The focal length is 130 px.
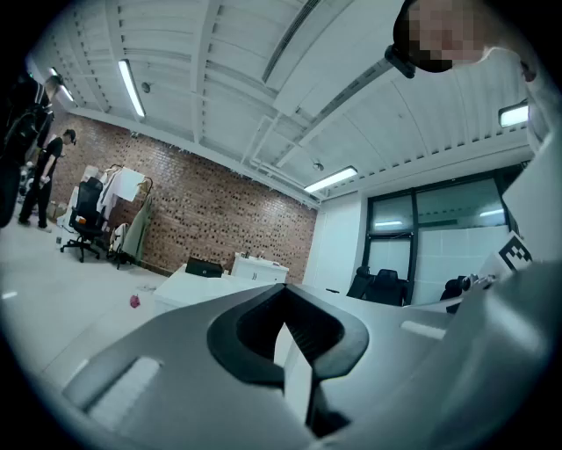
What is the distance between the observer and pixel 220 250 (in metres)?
2.402

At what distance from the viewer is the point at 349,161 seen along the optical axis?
7.038 feet

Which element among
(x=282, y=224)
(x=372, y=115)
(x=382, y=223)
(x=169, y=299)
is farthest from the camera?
(x=282, y=224)

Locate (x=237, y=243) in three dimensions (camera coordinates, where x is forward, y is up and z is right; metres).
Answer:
(2.570, -0.434, -0.908)

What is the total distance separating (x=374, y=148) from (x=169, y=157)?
3750mm

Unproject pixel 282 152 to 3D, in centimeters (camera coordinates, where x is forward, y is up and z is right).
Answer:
(243.0, 138.0, -0.5)

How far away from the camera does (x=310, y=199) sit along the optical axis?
11.421 ft

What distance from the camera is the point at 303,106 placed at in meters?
1.165

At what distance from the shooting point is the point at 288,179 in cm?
285.1

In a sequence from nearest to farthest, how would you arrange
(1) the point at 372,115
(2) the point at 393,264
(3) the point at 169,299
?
(3) the point at 169,299
(1) the point at 372,115
(2) the point at 393,264

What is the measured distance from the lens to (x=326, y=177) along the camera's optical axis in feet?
7.238

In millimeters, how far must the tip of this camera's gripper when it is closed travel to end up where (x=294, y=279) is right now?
3300

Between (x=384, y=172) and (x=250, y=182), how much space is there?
107.75 inches

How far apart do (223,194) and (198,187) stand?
509 mm

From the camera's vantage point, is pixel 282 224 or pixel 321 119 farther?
pixel 282 224

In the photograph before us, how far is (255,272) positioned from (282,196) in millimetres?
1857

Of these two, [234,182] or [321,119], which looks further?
[234,182]

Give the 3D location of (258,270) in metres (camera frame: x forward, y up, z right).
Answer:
(2.254, -0.852, -0.426)

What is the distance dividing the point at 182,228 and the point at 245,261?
1.339 m

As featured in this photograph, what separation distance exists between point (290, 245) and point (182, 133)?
357.3 centimetres

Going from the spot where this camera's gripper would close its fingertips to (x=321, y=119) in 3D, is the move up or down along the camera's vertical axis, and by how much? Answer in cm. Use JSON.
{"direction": "up", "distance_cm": 142.6}

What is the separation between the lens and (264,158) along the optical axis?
2727 mm

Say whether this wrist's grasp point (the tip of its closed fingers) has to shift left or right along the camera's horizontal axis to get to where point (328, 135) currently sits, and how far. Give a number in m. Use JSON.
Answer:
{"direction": "right", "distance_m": 0.710}

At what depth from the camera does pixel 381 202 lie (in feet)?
7.915

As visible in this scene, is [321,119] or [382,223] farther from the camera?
[382,223]

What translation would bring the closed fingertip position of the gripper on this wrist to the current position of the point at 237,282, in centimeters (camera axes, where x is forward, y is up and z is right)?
(74.9, -37.1, -32.5)

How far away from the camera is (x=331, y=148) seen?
1.995m
